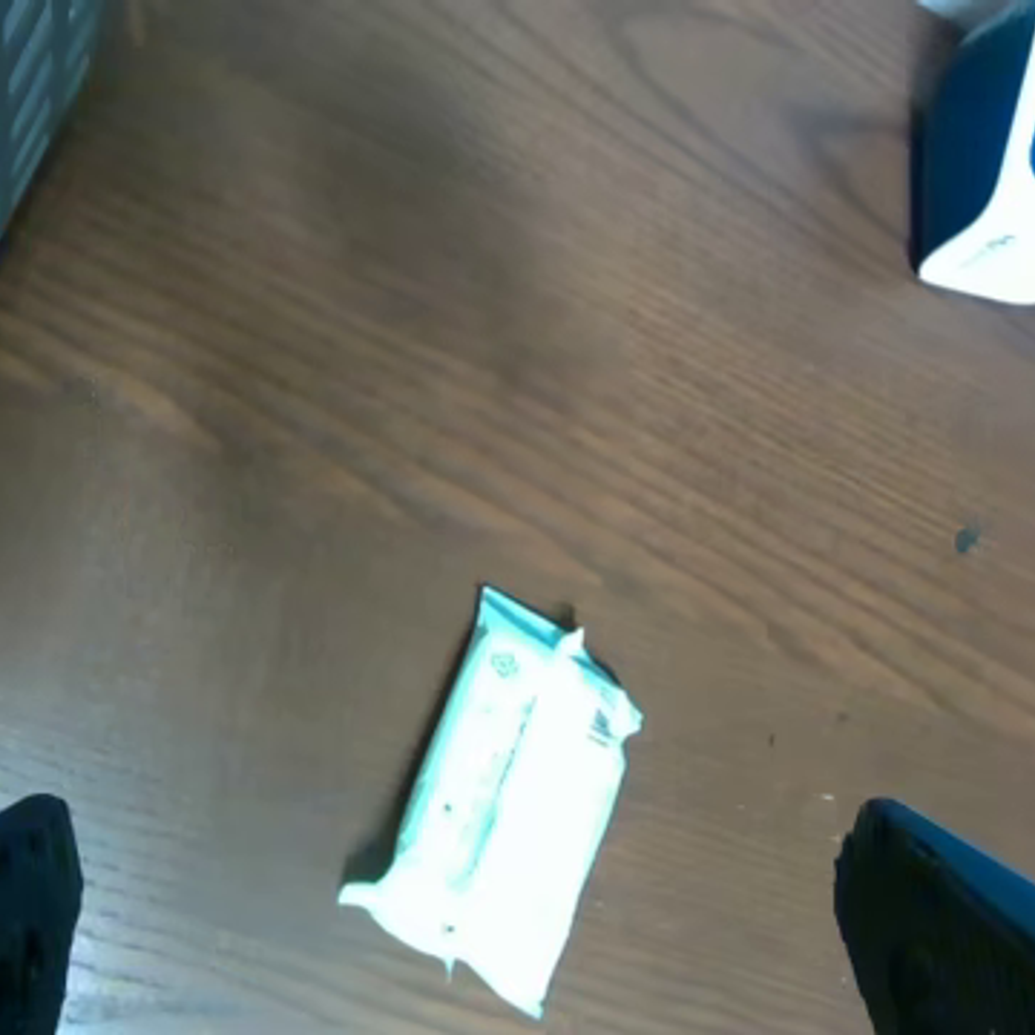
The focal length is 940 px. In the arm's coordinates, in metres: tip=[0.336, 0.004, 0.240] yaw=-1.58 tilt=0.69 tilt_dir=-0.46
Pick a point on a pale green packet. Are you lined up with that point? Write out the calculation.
Pale green packet: at (475, 895)
Where the gripper would land if lowered straight down: (207, 716)
Offset right in the picture ≈ 0.091 m
Offset up in the picture ≈ -0.061 m
Picture right, in the arm's axes = (cos(yaw), sin(yaw)) = (cos(-1.58), sin(-1.58)) = (-0.009, -1.000)
Picture up, in the arm's axes = (-sin(yaw), cos(yaw)) = (1.000, -0.009)
Move = offset right · picture right + offset up · picture up = 0.091 · (-0.009, -1.000) + (-0.061) · (1.000, -0.009) = (-0.062, -0.090) m
New position = tip + move = (0.336, 0.004) + (-0.062, -0.090) = (0.274, -0.086) m
Length of the move = √((-0.062)² + (-0.090)²) = 0.109 m
Lined up (within 0.02 m)? 0.109 ≥ 0.02, so no
